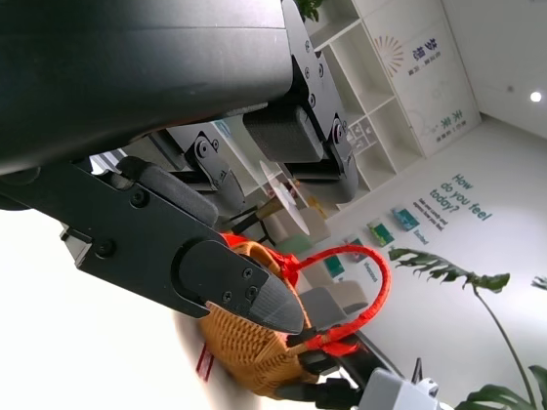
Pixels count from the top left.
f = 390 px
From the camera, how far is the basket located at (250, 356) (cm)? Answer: 42 centimetres
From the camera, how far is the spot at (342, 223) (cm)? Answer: 408 centimetres
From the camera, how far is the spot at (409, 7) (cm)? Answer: 330 centimetres
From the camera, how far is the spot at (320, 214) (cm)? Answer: 420 centimetres
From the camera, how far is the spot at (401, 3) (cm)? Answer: 328 centimetres
